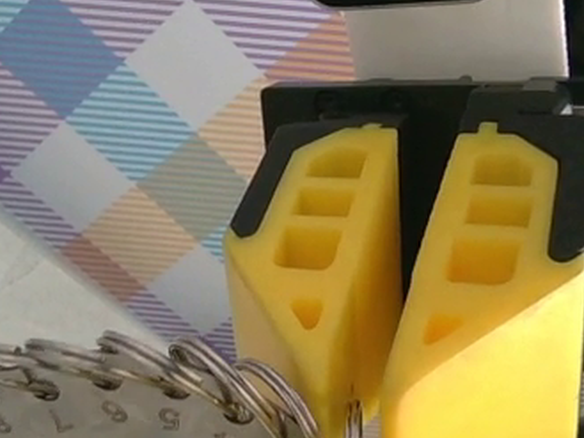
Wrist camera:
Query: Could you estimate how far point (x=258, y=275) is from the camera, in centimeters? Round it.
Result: 11
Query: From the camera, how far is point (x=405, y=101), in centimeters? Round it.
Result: 15
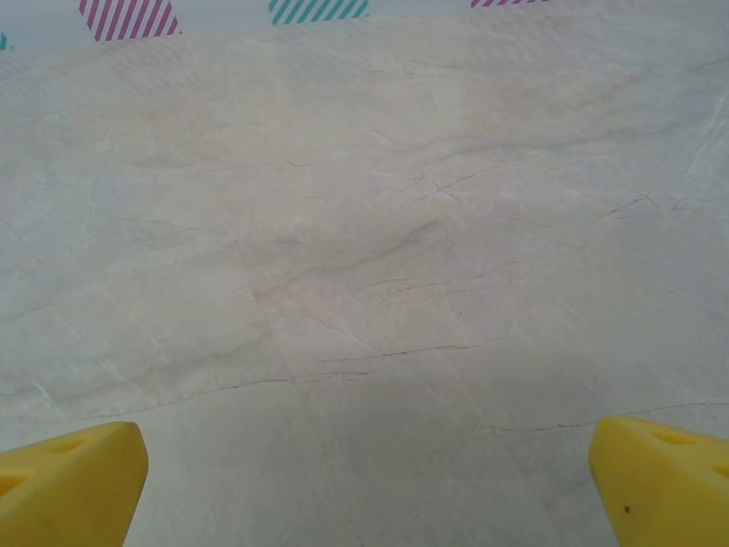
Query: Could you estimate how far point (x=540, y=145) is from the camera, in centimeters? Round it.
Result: 25
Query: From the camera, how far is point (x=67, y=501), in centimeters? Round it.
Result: 7
